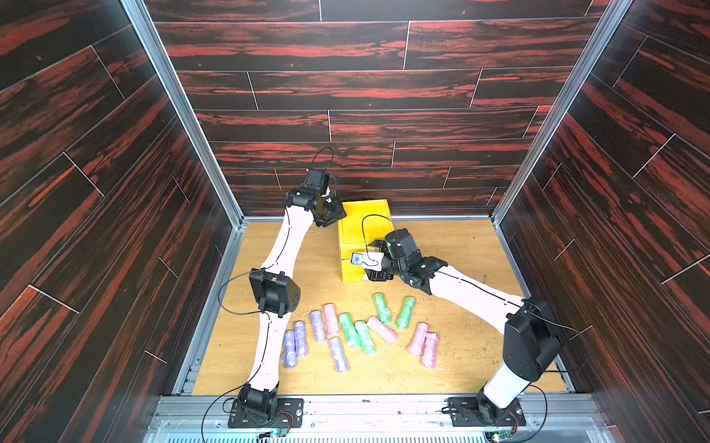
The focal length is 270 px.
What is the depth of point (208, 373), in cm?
83.4
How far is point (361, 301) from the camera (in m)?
0.97
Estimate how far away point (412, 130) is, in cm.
92.4
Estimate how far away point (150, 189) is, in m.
0.74
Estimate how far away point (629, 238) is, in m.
0.65
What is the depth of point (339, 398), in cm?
78.5
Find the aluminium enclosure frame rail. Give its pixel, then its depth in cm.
(568, 416), 74.5 cm
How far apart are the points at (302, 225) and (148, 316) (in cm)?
49.7
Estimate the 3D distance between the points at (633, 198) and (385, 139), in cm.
68.6
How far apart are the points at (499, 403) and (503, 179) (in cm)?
83.6
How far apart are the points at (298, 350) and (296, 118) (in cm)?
75.0
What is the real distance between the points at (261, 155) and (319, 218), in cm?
39.8
